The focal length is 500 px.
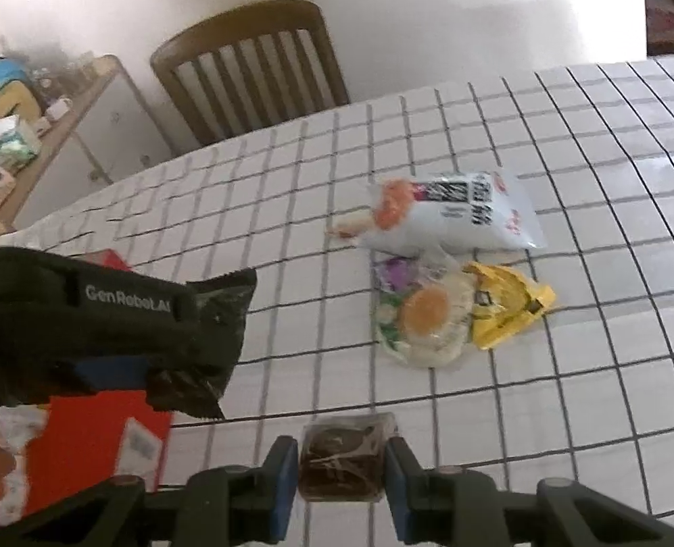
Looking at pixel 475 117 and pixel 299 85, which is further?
pixel 299 85

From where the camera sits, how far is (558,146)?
0.394m

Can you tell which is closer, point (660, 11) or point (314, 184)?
point (314, 184)

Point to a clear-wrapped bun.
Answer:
(426, 315)

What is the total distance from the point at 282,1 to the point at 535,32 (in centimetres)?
57.6

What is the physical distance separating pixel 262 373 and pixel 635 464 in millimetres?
241

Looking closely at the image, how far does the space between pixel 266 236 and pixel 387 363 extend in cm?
17.8

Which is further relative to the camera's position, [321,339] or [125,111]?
[125,111]

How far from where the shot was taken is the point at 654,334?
0.844 ft

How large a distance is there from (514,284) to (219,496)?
0.784 feet

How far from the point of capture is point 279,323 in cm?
36.1

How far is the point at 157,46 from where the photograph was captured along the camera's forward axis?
105.8cm

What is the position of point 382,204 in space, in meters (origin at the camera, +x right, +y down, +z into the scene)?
(0.031, -0.048, 0.346)

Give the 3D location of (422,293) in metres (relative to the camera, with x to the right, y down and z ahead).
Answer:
(0.050, 0.011, 0.294)

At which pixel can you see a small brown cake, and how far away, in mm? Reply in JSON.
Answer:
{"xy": [345, 462], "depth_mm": 122}

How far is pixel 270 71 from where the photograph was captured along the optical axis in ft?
3.514

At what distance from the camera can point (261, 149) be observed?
53.9 cm

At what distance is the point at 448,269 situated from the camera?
306 millimetres

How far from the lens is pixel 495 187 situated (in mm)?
326
